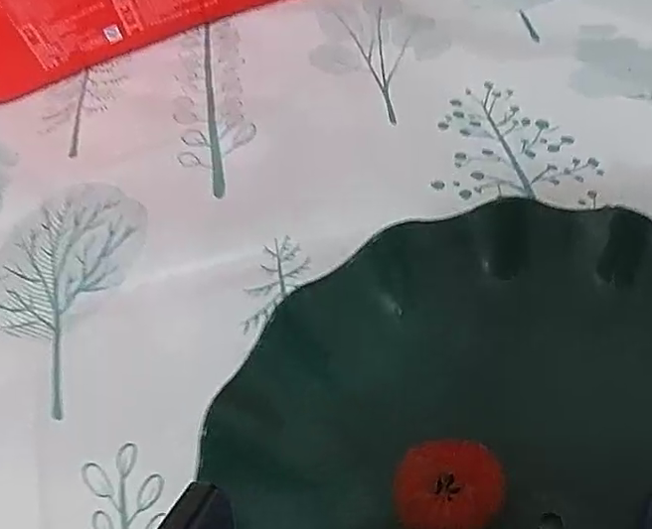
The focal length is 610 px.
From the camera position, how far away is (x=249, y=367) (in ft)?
0.691

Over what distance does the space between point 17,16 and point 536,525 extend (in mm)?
372

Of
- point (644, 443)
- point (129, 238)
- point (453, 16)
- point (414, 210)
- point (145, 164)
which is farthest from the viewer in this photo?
point (453, 16)

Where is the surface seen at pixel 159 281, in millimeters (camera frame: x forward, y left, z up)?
(269, 75, -6)

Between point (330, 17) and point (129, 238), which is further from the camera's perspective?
point (330, 17)

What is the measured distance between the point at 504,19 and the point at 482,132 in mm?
97

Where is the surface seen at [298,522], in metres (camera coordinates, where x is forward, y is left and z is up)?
(0.192, 0.011, -0.086)

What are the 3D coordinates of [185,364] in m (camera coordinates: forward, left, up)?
(0.245, 0.058, -0.040)

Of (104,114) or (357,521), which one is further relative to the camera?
(104,114)

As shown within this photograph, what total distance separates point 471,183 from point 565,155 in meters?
0.049

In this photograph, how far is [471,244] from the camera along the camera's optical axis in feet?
0.740

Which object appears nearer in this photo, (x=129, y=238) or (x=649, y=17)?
(x=129, y=238)

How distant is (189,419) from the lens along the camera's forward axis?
9.12 inches

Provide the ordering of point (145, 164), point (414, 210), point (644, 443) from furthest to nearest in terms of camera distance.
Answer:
1. point (145, 164)
2. point (414, 210)
3. point (644, 443)

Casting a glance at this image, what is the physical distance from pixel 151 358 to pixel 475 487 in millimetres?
146

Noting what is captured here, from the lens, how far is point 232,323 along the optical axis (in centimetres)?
25.1

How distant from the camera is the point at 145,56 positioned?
36.5 centimetres

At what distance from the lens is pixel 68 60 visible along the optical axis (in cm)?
35.6

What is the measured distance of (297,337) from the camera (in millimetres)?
216

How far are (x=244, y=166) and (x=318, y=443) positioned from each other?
147 mm

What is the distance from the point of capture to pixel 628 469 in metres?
0.183

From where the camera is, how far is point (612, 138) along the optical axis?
0.270 metres

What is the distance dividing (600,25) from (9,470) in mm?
388
